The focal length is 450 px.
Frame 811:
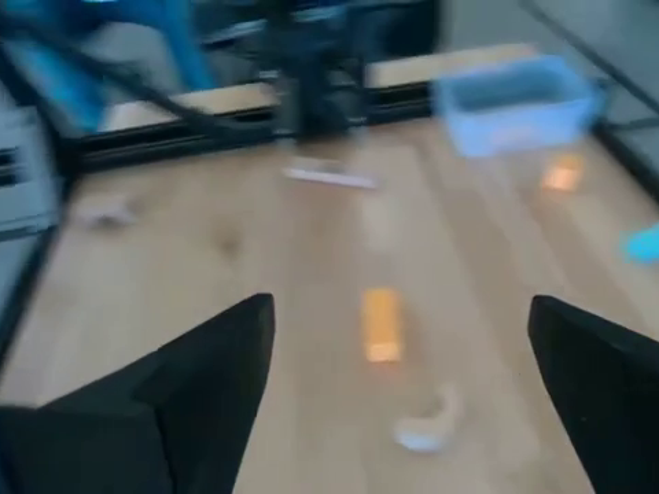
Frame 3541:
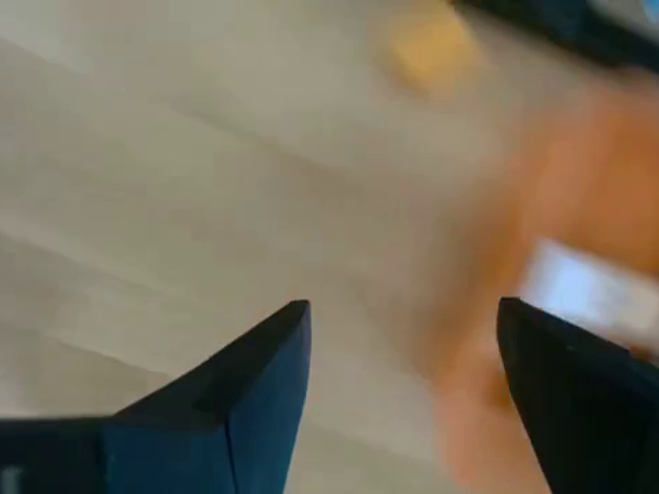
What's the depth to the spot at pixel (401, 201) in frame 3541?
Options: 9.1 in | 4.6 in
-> 9.1 in
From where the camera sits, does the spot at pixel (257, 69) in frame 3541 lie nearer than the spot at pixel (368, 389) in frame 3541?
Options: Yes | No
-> Yes
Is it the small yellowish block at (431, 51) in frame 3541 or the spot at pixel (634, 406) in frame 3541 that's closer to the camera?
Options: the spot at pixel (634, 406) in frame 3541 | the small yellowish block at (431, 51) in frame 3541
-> the spot at pixel (634, 406) in frame 3541
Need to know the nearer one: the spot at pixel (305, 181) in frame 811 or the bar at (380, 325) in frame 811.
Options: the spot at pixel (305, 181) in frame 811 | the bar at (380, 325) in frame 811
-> the bar at (380, 325) in frame 811
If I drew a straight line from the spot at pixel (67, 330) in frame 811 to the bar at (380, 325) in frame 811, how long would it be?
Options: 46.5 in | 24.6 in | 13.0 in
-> 13.0 in
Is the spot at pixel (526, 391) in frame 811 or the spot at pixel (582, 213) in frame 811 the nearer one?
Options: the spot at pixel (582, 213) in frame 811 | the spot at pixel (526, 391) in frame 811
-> the spot at pixel (526, 391) in frame 811
